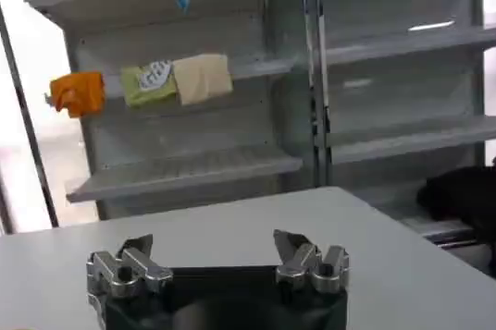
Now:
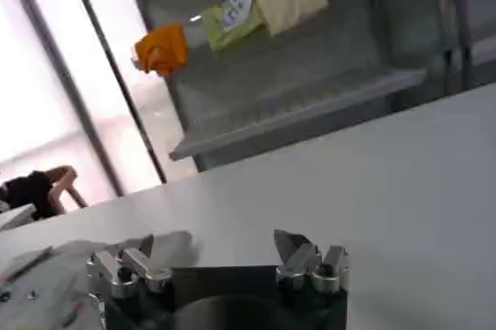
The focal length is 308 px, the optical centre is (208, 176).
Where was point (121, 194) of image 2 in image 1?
[11, 231]
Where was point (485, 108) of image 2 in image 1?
[314, 205]
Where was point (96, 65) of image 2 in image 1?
[9, 88]
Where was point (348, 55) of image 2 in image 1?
[250, 133]
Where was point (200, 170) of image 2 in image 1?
[102, 218]
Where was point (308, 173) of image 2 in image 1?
[171, 240]
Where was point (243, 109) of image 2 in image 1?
[153, 163]
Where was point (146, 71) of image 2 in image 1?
[58, 109]
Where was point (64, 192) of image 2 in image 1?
out of view
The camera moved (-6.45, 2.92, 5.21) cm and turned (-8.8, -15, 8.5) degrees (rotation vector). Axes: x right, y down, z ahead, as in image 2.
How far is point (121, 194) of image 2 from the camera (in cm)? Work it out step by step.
Same point in image 1: (11, 231)
Lens distortion: small
Corrected for the turn = (11, 231) rotated by (8.8, 15, -8.5) degrees = (118, 199)
Disparity in y = 199 - 194 = 5 px, too small to triangulate
Depth by eye ≈ 207.2 cm
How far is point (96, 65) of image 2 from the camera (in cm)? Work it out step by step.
Same point in image 1: (9, 88)
Lens distortion: small
Corrected for the turn = (9, 88) rotated by (8.8, 15, -8.5) degrees = (90, 72)
Disparity in y = 72 - 65 = 7 px, too small to triangulate
Depth by eye ≈ 177.0 cm
